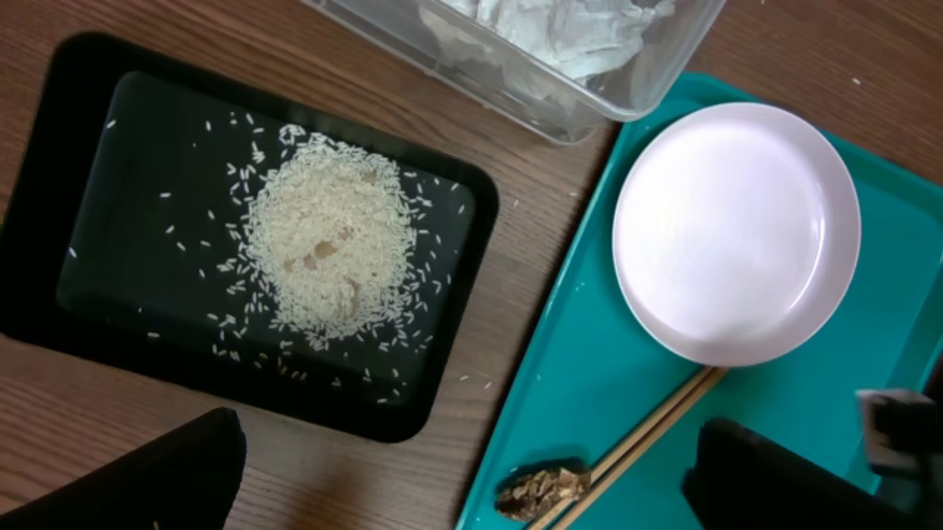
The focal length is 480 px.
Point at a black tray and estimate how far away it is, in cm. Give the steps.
Position in the image: (86, 304)
Opposite edges: (200, 389), (285, 100)
Span in pixels = sqrt((285 - 200)**2 + (389 - 100)**2) = 301 px
Actual span ~ 20.1 cm
Depth = focal length * actual span / span in pixels = 480 * 20.1 / 301 = 32.1 cm
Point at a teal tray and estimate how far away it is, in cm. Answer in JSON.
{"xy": [597, 374], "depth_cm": 35.5}
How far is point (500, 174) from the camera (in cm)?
33.8
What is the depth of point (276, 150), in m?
0.318
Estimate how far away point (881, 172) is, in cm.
35.3
